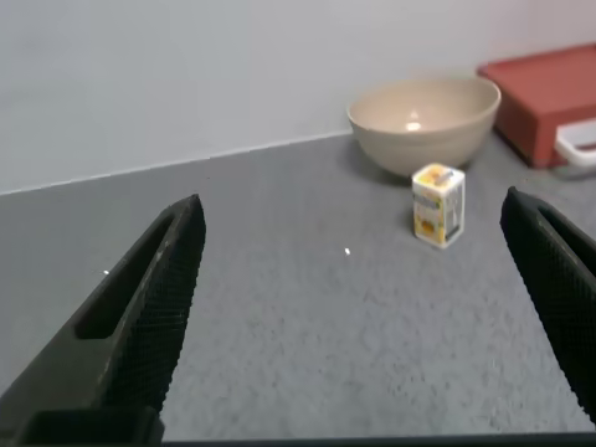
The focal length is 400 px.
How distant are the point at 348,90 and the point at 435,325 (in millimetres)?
461

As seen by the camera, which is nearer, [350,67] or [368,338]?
[368,338]

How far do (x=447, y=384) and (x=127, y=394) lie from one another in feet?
0.975

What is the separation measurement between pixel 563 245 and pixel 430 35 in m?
0.637

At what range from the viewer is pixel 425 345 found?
0.343m

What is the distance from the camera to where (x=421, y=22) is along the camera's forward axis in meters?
0.616

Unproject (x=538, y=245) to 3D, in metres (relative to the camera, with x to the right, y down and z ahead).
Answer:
(0.059, 0.005, 0.095)

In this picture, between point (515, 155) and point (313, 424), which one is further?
point (515, 155)

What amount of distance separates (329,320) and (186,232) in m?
0.305

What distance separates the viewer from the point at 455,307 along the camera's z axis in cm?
36.7

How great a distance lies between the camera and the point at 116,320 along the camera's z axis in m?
0.080

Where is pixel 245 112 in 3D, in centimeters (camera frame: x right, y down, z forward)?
(-9.2, -19.7, 71.8)

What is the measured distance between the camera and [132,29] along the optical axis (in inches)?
25.81

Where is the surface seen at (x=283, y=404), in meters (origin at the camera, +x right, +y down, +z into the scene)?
(-0.011, 0.149, 0.330)

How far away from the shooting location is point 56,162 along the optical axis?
796 millimetres

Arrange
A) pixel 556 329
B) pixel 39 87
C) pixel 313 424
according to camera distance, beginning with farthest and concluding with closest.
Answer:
pixel 39 87 > pixel 313 424 > pixel 556 329

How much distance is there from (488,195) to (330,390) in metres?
0.315

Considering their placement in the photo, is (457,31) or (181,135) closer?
(457,31)

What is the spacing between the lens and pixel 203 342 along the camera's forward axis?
40.4 cm

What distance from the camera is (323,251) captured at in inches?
18.63

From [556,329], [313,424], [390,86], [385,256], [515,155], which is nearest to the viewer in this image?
[556,329]

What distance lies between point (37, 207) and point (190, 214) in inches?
30.79

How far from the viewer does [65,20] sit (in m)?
0.656
